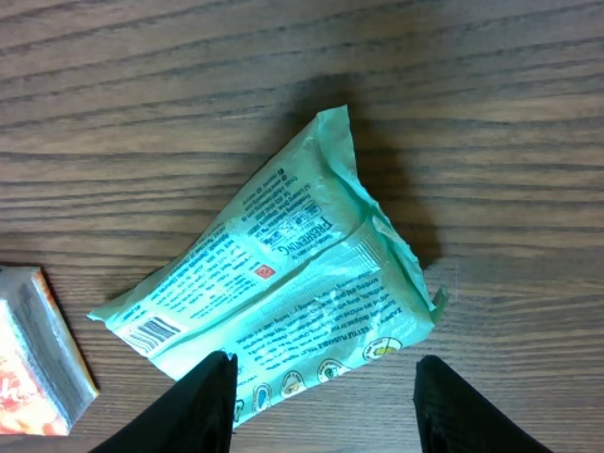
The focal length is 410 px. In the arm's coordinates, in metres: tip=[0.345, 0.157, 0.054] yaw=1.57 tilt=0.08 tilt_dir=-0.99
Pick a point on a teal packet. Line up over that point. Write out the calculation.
Teal packet: at (282, 283)
Spot straight below the gripper: (335, 292)
Error right in the image ≈ -0.017 m
Error up in the image ≈ 0.000 m
Image right, in the arm's axes = (cos(yaw), sin(yaw)) = (cos(1.57), sin(1.57)) = (0.001, 1.000)
Image up, in the arm's axes = (-sin(yaw), cos(yaw)) = (-1.000, 0.001)
Move = error right × image right + error up × image up = -0.017 × (0.001, 1.000) + 0.000 × (-1.000, 0.001) = (0.000, -0.017) m
Target = tip + move = (0.345, 0.157) + (0.000, -0.017) = (0.345, 0.140) m
Distance to move = √(0.000² + (-0.017)²) = 0.017 m
Lined up before the move (within 0.02 m)? 0.017 < 0.02, so yes
